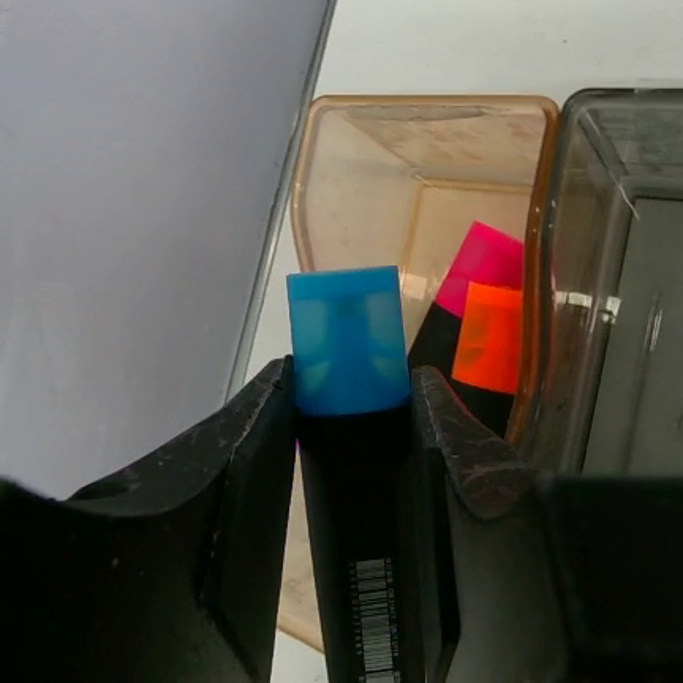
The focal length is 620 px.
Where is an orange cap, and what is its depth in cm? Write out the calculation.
Location: (487, 359)
Endpoints: (483, 387), (500, 288)
Size in the image = √((500 - 483)² + (387 - 288)²) = 100 px
Physical size ≈ 3.3 cm
Distance = focal length · physical size / size in the image = 620 · 3.3 / 100 = 20.5 cm
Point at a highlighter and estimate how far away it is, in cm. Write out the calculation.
Location: (350, 366)
Endpoints: (303, 479), (400, 474)
Size in the image = √((400 - 303)² + (479 - 474)²) = 97 px
Physical size ≈ 2.2 cm
Distance = focal length · physical size / size in the image = 620 · 2.2 / 97 = 14.1 cm
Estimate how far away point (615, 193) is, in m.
0.205
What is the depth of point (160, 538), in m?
0.062
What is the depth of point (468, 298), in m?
0.208
